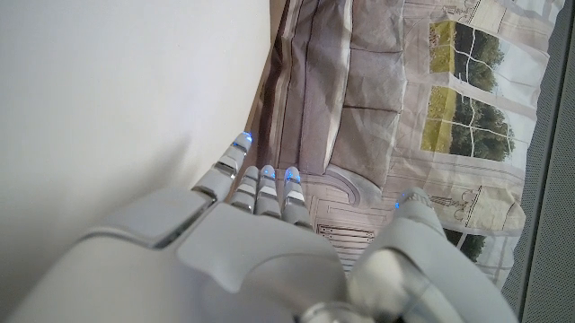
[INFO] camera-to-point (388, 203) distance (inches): 22.4
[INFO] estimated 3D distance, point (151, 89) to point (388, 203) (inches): 23.2
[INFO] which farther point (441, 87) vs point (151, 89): point (441, 87)
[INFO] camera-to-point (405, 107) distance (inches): 20.6
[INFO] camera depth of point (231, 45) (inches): 9.5
